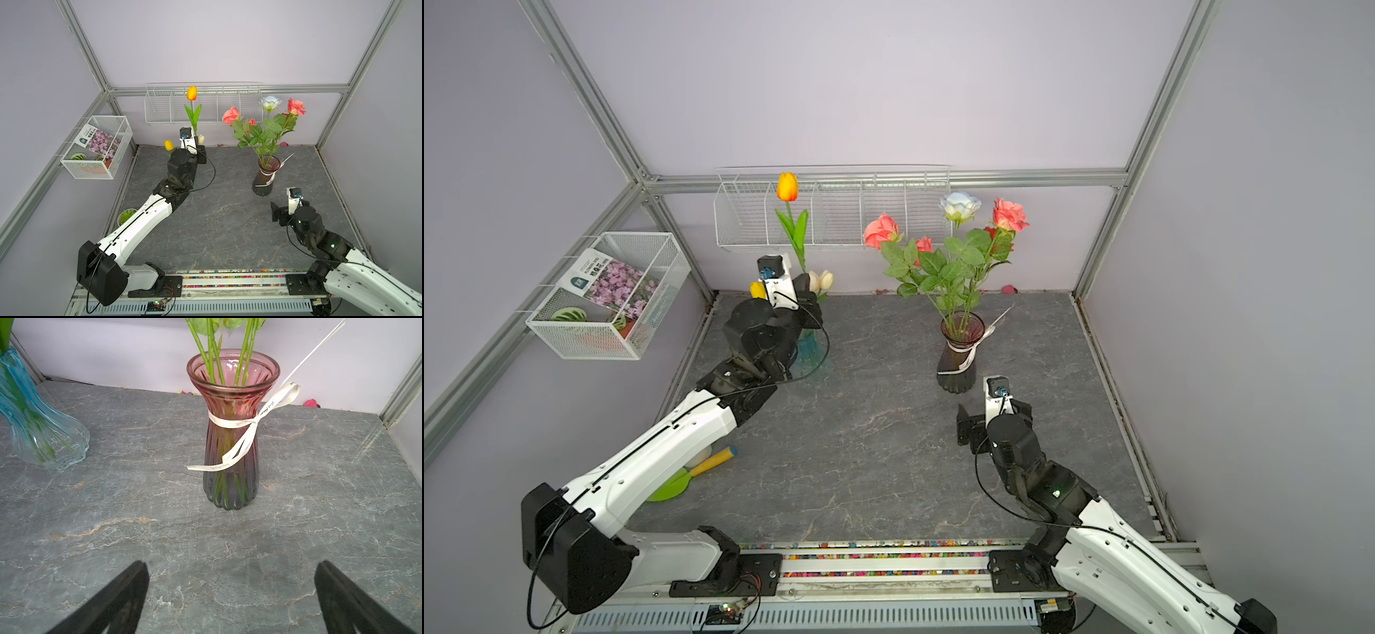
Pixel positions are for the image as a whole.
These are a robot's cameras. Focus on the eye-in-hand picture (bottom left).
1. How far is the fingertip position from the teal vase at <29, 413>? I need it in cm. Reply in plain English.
The teal vase at <29, 413> lies roughly 43.3 centimetres from the fingertips.
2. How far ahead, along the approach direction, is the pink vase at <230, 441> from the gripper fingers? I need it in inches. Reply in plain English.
Along the gripper's pointing direction, the pink vase at <230, 441> lies ahead of the fingertips by 5.9 inches.
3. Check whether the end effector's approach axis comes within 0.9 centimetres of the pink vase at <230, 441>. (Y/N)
N
